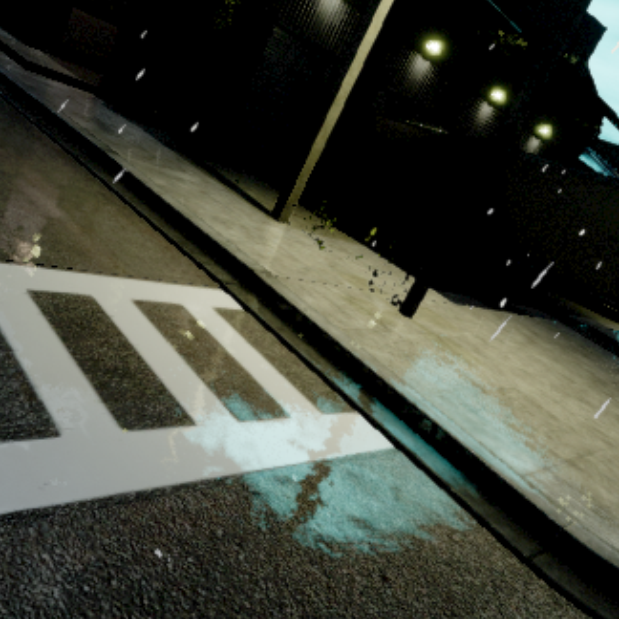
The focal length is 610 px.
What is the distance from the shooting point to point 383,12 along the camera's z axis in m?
10.1

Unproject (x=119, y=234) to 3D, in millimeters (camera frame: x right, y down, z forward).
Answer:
(-2381, -945, 7382)

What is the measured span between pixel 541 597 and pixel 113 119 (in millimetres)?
12334

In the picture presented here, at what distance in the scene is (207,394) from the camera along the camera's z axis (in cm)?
493

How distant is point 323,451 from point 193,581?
197 cm

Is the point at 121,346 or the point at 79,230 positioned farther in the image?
the point at 79,230

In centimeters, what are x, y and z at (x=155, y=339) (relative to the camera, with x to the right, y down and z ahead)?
(-139, 26, 537)

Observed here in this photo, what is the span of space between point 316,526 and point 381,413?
210 cm

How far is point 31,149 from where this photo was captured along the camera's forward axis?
353 inches

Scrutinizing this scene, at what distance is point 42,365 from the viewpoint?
4.19 meters

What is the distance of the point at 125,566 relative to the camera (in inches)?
120

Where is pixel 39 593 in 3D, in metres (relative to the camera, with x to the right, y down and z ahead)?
(-1.21, 1.25, 2.68)

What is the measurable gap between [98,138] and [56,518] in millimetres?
8989

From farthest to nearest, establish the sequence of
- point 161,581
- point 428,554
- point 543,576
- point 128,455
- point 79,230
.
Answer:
point 79,230
point 543,576
point 428,554
point 128,455
point 161,581

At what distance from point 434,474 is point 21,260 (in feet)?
13.7

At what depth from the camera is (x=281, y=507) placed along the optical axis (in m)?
4.09

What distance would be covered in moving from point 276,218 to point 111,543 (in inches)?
337

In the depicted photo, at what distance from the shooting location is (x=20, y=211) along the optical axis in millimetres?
6537

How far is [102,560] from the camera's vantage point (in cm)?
300

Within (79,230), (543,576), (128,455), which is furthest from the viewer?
(79,230)

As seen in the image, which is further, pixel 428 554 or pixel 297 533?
pixel 428 554

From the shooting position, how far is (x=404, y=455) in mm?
5629

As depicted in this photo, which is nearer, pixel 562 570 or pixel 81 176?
pixel 562 570
